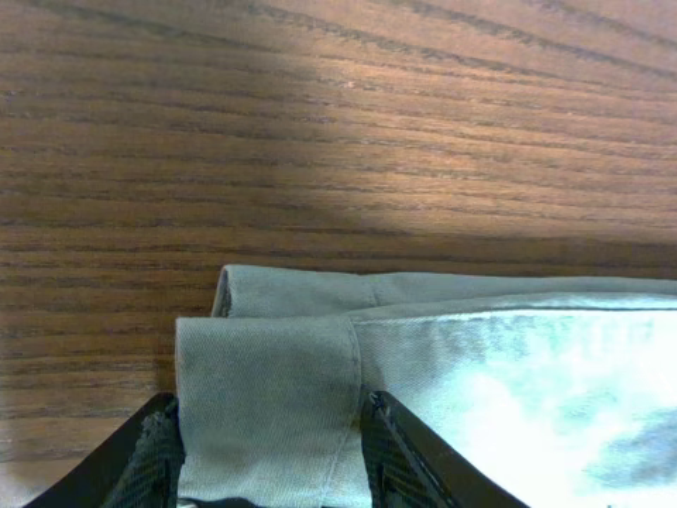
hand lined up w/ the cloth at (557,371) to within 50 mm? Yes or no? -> No.
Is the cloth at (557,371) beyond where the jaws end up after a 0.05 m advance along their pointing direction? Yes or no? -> No.
